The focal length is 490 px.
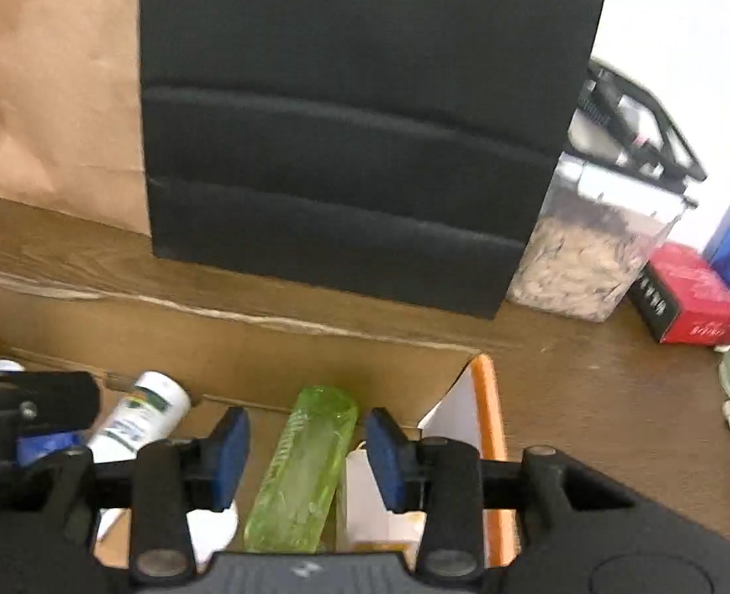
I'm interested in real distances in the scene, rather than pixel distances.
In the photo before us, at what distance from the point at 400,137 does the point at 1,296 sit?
24.0 cm

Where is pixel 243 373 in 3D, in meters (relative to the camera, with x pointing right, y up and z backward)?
(-0.060, -0.038, -0.237)

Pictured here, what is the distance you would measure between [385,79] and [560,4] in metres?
0.104

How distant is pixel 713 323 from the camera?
13.37 inches

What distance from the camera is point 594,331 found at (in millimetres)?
350

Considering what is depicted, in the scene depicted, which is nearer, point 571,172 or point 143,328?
point 143,328

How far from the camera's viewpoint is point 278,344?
222 millimetres

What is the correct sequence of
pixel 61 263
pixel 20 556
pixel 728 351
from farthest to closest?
pixel 728 351 → pixel 61 263 → pixel 20 556

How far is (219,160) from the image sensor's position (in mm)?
288

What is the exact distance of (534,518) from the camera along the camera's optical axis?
0.076m

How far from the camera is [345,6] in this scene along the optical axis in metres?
0.222

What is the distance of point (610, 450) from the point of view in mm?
274

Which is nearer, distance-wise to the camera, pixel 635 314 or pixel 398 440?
pixel 398 440

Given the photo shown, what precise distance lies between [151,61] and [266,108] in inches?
3.05

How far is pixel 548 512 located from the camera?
0.229 feet

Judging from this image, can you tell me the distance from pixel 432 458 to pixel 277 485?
13.0cm

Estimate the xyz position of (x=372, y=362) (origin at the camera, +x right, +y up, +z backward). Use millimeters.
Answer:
(4, -30, -227)

